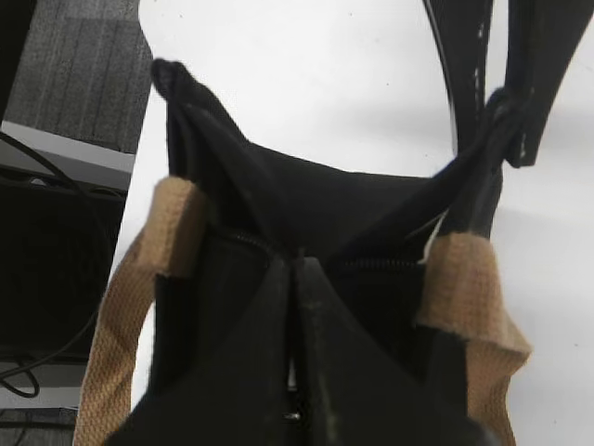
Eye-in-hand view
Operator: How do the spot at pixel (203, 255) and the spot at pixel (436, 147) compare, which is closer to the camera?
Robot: the spot at pixel (203, 255)
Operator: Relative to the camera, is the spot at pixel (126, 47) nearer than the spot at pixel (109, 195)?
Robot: no
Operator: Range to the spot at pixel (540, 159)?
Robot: ~31.3 cm
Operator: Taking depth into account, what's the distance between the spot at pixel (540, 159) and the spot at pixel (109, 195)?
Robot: ~69.4 cm
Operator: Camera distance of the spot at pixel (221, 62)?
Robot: ~36.5 cm
